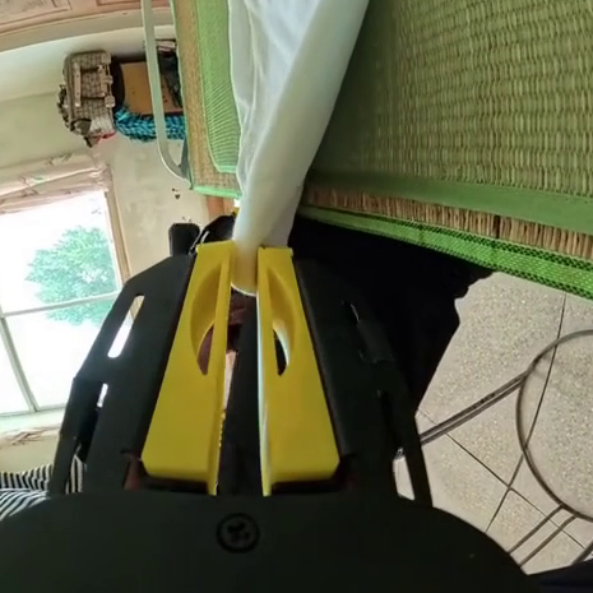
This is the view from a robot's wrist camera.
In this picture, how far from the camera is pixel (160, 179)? Pixel (160, 179) sits about 3.34 meters away.
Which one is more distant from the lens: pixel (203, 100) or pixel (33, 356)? Looks like pixel (33, 356).
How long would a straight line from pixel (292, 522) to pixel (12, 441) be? Approximately 5.25 meters.
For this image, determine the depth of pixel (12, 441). 3.45 meters or so.
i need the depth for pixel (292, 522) I'd say 0.05 meters.
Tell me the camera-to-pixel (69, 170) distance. It's roughly 2.91 meters from the lens.
